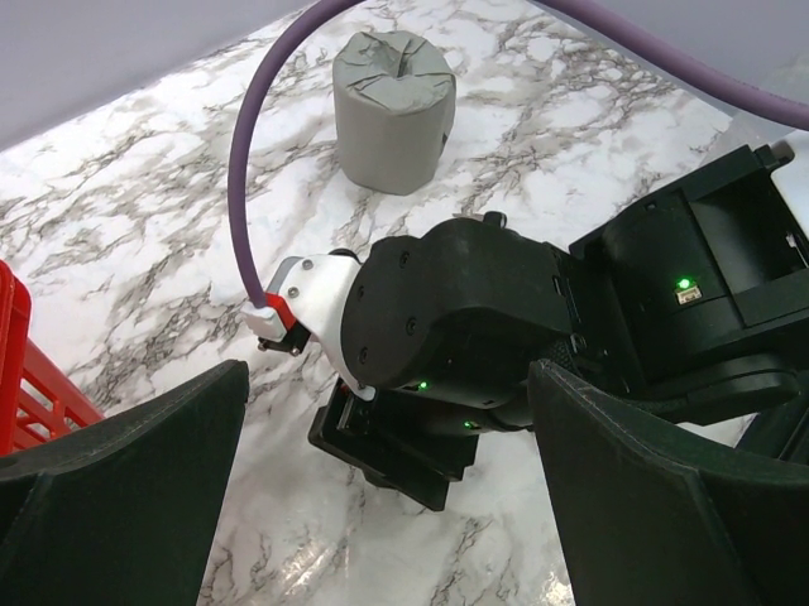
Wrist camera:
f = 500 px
Relative to where the hand is now, is the red basket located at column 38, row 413 left or right? Left
How far does the hand have to reach forward to get level with the grey roll? Roughly 33.8 cm
From the fingertips, how far forward (along the gripper axis) is the red basket? Roughly 1.9 cm
